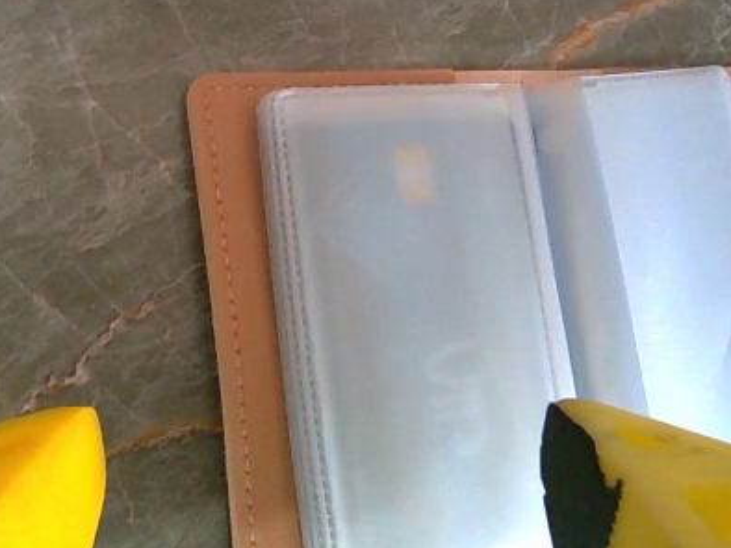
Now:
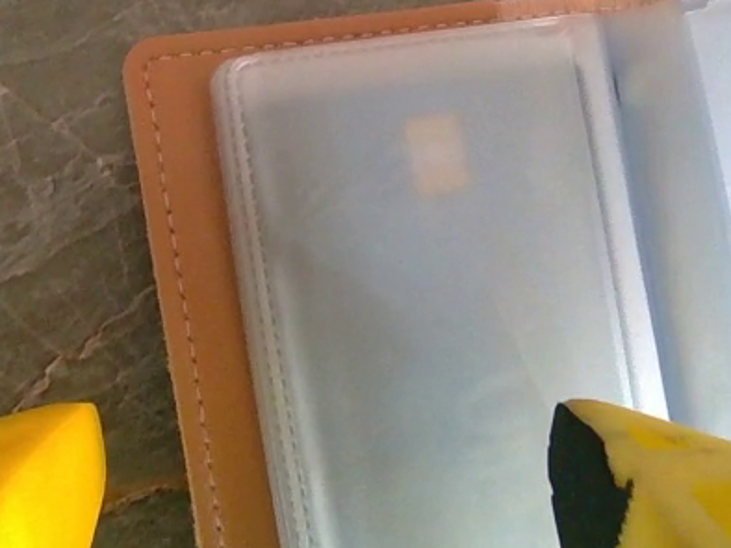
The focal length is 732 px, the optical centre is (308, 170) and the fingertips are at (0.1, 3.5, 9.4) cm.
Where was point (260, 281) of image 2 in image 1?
[291, 256]
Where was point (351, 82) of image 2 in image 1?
[358, 115]
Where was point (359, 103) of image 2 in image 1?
[362, 131]
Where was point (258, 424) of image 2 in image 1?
[281, 372]
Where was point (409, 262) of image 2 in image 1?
[395, 251]
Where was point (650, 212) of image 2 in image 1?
[559, 230]
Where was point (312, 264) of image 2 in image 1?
[328, 247]
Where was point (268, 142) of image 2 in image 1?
[299, 153]
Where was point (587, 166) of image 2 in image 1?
[517, 193]
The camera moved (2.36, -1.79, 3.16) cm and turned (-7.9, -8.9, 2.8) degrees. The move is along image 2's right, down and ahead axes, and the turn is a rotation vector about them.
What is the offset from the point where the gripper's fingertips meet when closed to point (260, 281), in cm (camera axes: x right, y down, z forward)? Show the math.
In image 1: (291, 256)
Lens distortion: small
With the camera's turn undone = (291, 256) rotated by (7.9, 8.9, -2.8) degrees = (407, 153)
Shift in x = 407 - 260 = 147 px
Pixels from centre = 407 - 308 = 99 px
Depth = (focal length × move right - pixels from centre × move ahead) / shift = (732 × 2.36 - 99 × 3.16) / 147 = (1727.52 - 312.84) / 147 = 1414.68 / 147 = 9.6 cm
Right of the camera = (x - centre x) × depth / focal length = (260 - 308) × 9.6 / 732 = -0.6 cm
Down from the camera = (y - centre y) × depth / focal length = (281 - 170) × 9.6 / 732 = 1.5 cm
From the fingertips = (right, down, depth) - fingertips = (-0.6, 1.5, 9.6) - (0.1, 3.5, 9.4) = (-0.7, -2.0, 0.2) cm
Between the fingers? maybe
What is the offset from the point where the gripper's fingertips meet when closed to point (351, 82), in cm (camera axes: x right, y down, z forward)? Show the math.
In image 1: (358, 115)
Lens distortion: small
With the camera's turn undone = (358, 115) rotated by (7.9, 8.9, -2.8) degrees = (471, 4)
Shift in x = 471 - 351 = 120 px
Pixels from centre = 471 - 308 = 163 px
Depth = (focal length × move right - pixels from centre × move ahead) / shift = (732 × 2.36 - 163 × 3.16) / 120 = (1727.52 - 515.08) / 120 = 1212.44 / 120 = 10.1 cm
Right of the camera = (x - centre x) × depth / focal length = (351 - 308) × 10.1 / 732 = 0.6 cm
Down from the camera = (y - centre y) × depth / focal length = (82 - 170) × 10.1 / 732 = -1.2 cm
From the fingertips = (right, down, depth) - fingertips = (0.6, -1.2, 10.1) - (0.1, 3.5, 9.4) = (0.5, -4.7, 0.7) cm
Between the fingers? no
